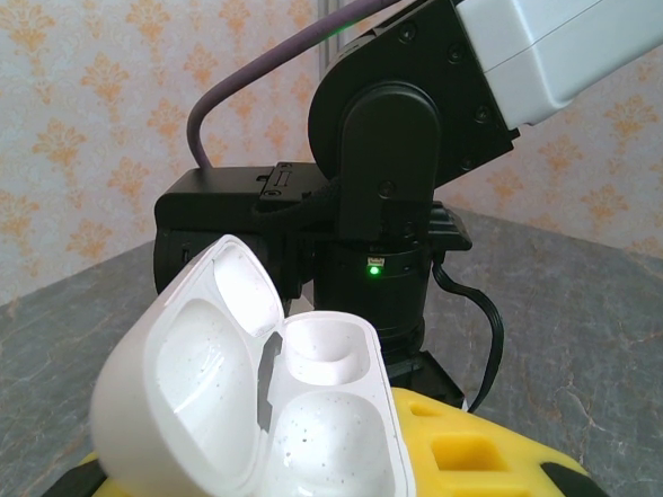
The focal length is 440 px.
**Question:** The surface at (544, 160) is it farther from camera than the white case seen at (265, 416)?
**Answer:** yep

